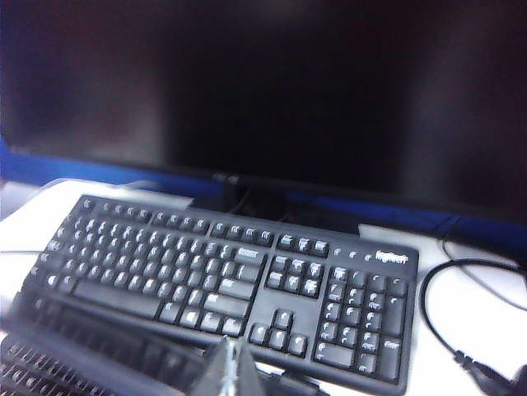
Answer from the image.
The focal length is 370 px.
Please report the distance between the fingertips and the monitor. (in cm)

23.4

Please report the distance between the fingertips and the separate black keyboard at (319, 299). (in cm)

29.7

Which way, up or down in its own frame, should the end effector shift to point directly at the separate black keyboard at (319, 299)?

down

